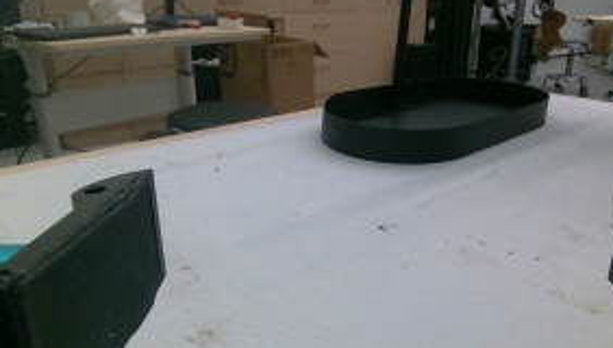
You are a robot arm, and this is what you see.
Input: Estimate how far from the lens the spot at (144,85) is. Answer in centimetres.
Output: I'd say 195.7 cm.
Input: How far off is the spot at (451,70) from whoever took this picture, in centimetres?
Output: It's 194.5 cm away.
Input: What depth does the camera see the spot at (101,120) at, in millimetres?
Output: The spot at (101,120) sits about 1868 mm away.
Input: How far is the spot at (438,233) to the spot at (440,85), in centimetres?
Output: Straight line: 37.1 cm.
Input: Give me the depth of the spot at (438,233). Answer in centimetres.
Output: It's 27.7 cm away.
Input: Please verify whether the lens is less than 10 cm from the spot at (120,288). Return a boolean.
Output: true
